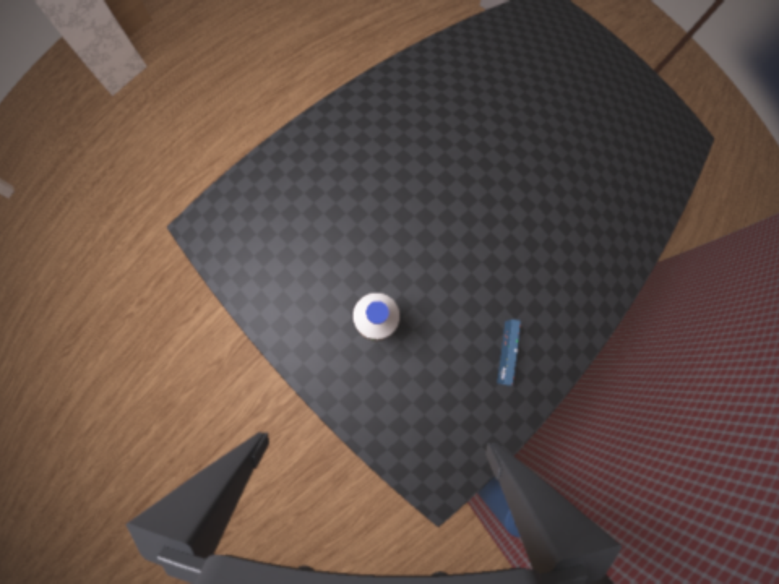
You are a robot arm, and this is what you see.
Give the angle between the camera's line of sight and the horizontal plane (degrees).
Approx. 80°.
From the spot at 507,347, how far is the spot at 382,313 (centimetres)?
Approx. 24.9cm.
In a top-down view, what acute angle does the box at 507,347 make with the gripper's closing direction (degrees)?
Approx. 83°.
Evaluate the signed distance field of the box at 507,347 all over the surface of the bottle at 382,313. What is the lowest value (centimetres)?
Approx. 19.3cm.
